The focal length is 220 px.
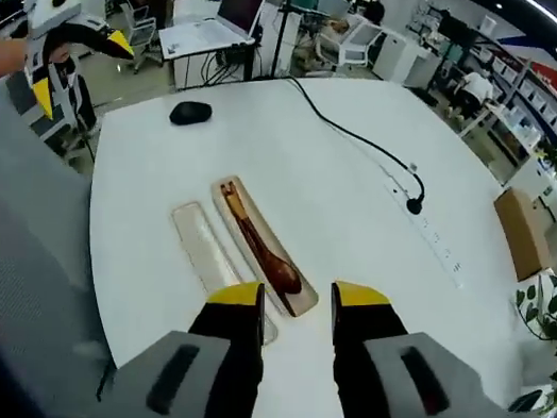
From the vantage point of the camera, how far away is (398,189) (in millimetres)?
441

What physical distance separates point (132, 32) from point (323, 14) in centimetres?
211.1

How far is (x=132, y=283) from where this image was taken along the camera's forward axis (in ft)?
0.86

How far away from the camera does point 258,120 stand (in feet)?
1.61

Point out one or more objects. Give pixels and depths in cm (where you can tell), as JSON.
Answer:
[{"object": "lid", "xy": [207, 251], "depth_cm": 31.4}, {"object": "black mouse", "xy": [190, 112], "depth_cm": 44.2}, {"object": "dark brown wooden utensil", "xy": [260, 244], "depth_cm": 31.8}, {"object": "black cable", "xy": [356, 136]}]

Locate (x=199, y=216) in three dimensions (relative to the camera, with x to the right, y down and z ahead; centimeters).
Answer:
(-12.5, 1.4, 34.1)

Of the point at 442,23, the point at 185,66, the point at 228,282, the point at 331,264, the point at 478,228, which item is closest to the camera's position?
the point at 228,282

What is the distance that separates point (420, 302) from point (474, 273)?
0.20m

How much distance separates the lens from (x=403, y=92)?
0.80m

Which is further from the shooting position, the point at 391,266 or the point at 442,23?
the point at 442,23

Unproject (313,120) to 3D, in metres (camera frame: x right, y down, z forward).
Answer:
(0.086, -0.220, 0.527)

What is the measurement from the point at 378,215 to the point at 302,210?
0.15 m

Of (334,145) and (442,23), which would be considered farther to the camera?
(442,23)

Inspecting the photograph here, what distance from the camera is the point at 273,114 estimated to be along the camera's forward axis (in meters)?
0.52

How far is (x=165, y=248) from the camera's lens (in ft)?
0.99

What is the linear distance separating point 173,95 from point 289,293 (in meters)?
0.56

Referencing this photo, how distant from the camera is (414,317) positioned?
0.29m

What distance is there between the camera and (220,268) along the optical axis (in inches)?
11.94
